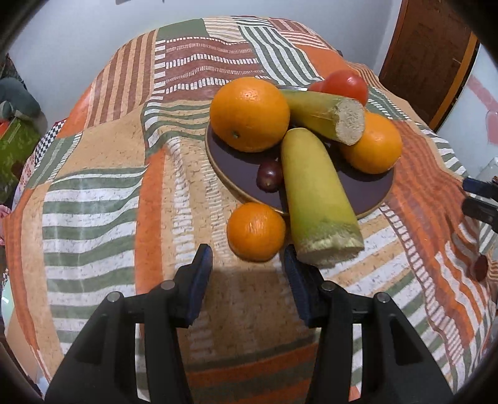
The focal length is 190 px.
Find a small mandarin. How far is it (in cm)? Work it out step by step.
Pixel: (256, 231)
Opposite edges: (230, 215), (279, 250)
Size in the image = √((279 − 230)² + (250 − 215)²) = 60 px
True size ≈ 3.5 cm
Depth = focal length × true size ÷ size in the image = 190 × 3.5 ÷ 60 = 11.1 cm
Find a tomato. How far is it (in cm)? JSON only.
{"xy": [345, 84], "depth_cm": 12.7}
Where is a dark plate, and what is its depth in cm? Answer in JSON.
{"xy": [237, 168], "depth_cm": 15.0}
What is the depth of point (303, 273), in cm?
8.5
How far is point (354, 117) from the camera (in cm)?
11.5
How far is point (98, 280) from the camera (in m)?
0.10
